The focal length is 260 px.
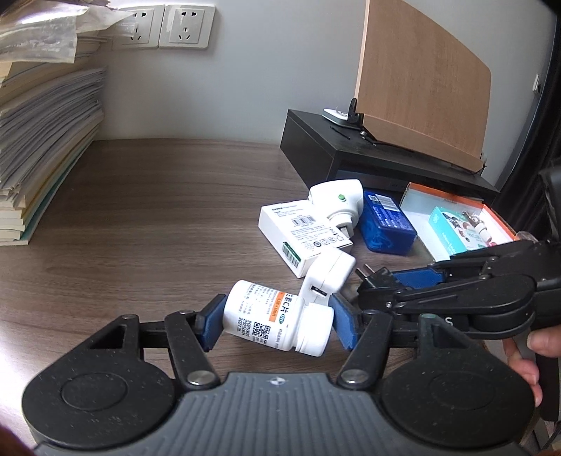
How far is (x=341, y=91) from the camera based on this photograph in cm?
44.9

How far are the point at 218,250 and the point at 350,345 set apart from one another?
0.518ft

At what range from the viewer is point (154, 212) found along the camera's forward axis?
25.5 centimetres

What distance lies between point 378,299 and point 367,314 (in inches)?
3.16

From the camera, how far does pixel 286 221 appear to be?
0.802 ft

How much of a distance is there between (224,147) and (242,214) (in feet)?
0.644

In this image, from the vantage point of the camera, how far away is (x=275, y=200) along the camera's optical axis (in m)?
0.321

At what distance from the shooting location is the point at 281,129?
0.475 meters

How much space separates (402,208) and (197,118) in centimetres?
38.3

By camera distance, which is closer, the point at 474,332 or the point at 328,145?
the point at 474,332

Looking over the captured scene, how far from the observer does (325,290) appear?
0.592ft

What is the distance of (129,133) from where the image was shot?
1.302 feet

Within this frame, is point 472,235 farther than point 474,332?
Yes

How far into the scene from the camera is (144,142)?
1.266 ft

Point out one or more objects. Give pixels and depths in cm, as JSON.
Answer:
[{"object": "white bottle", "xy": [278, 321], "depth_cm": 12.5}]

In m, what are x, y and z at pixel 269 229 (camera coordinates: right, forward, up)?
(-0.009, 0.250, 0.010)

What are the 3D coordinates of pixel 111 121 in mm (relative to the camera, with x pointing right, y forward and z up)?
(-305, 369, 215)

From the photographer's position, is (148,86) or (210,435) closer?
(210,435)
